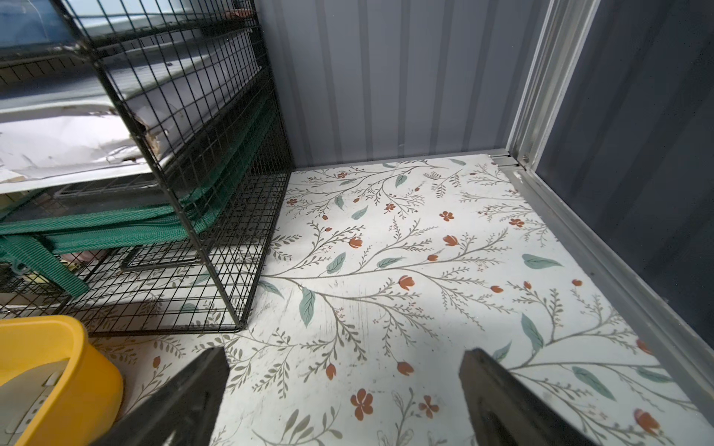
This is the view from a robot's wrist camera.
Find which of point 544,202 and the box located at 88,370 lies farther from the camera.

point 544,202

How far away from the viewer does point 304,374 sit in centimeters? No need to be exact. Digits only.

20

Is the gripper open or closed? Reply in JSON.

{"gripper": "open"}

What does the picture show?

A gripper's two dark fingers are over a white surface with a floral pattern, with a black wire rack holding papers and a yellow container on the left and grey panels behind and to the right.

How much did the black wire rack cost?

The photo can't show what the black wire rack cost.

